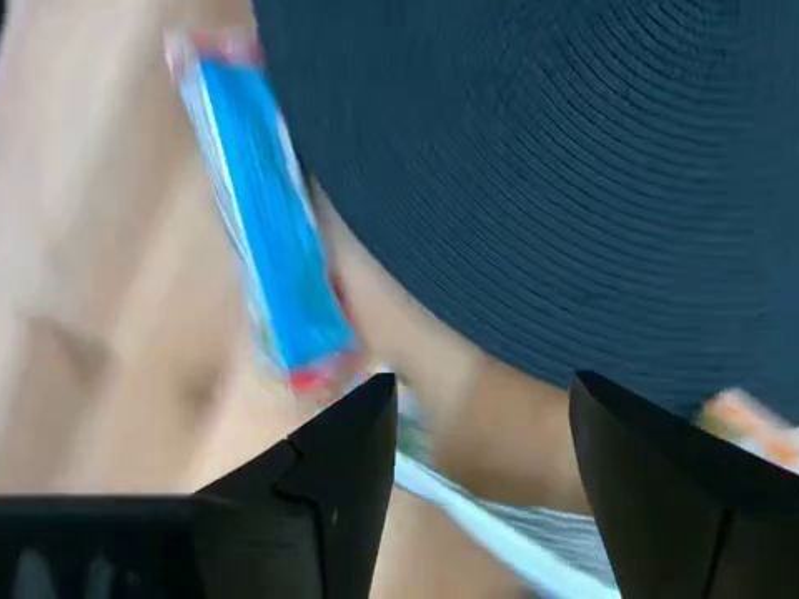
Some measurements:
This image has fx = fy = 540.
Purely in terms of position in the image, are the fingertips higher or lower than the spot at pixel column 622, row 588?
The fingertips are higher in the image.
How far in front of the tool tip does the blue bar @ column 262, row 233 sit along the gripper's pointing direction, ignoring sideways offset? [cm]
Ignoring sideways offset, the blue bar @ column 262, row 233 is ahead of the fingertips along the gripper's pointing direction by 9.4 cm.
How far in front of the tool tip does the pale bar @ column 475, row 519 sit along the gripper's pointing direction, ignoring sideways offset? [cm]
Ignoring sideways offset, the pale bar @ column 475, row 519 is ahead of the fingertips along the gripper's pointing direction by 6.8 cm.
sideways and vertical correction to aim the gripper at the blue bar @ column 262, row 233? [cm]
Getting the TCP in line with the blue bar @ column 262, row 233 takes 7.4 cm to the left and 1.3 cm up.
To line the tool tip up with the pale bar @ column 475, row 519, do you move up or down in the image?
For the jaws to point directly at the pale bar @ column 475, row 519, the camera frame direction is down.
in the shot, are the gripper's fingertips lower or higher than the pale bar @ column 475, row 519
In the shot, the gripper's fingertips appear higher than the pale bar @ column 475, row 519.
